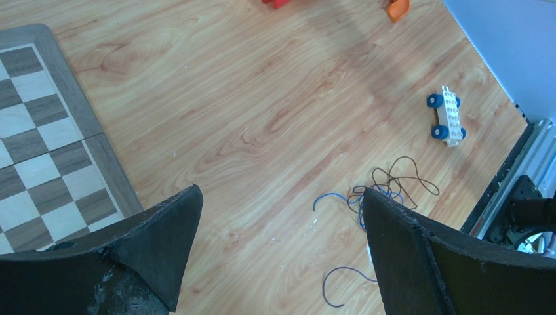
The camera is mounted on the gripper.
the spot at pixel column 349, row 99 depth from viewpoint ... 490 millimeters
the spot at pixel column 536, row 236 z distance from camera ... 581 millimeters
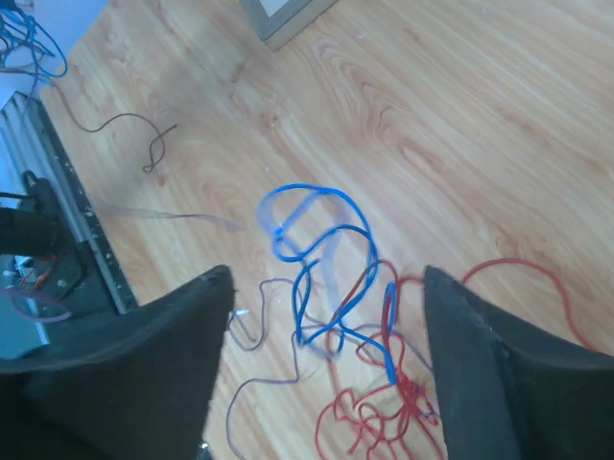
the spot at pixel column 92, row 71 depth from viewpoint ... 664 millimeters
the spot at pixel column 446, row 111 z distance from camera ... 375 millimeters
